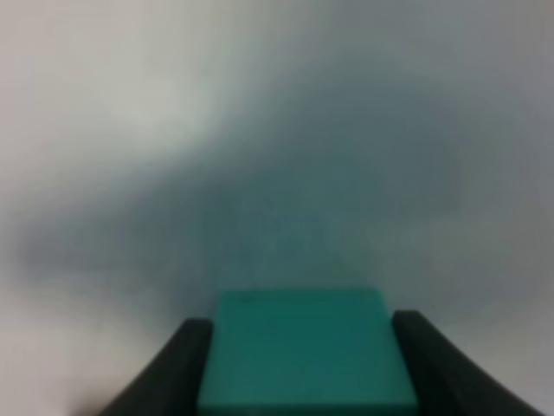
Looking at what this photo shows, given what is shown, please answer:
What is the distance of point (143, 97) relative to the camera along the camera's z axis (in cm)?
11.0

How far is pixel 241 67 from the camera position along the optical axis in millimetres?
109

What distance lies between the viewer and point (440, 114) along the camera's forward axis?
0.112m

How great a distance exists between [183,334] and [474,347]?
0.198ft

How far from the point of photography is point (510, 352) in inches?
3.76

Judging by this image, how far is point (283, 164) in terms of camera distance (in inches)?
4.54

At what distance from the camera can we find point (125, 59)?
108mm

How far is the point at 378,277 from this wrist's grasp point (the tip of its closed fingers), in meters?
0.026

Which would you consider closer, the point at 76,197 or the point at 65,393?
the point at 65,393

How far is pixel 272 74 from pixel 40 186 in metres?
0.056

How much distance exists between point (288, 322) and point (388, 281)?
0.085 feet

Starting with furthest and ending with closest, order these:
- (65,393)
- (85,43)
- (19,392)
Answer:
1. (19,392)
2. (85,43)
3. (65,393)

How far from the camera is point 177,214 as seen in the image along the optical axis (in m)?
0.119

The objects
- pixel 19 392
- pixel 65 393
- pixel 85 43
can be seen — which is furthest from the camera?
pixel 19 392

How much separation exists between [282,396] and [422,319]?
0.036m

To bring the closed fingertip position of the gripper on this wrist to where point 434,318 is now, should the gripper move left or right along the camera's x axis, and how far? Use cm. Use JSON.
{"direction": "right", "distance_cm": 3.5}

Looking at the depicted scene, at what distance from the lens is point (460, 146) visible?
114 millimetres

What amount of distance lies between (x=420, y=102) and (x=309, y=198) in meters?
0.031

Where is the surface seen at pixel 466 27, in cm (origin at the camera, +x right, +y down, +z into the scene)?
(3.7, -3.6, 10.7)

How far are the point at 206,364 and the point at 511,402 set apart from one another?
0.195 feet

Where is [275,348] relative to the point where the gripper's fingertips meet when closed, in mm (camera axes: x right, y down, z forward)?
(-3, 0, -7)

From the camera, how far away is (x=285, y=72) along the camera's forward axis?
0.357 ft

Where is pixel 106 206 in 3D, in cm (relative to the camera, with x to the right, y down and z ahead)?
(-3.8, 0.0, 11.8)

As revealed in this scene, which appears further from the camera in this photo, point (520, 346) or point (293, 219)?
point (293, 219)

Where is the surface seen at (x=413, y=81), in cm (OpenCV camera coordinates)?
(2.8, -2.6, 11.0)

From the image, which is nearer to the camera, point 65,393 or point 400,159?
point 65,393
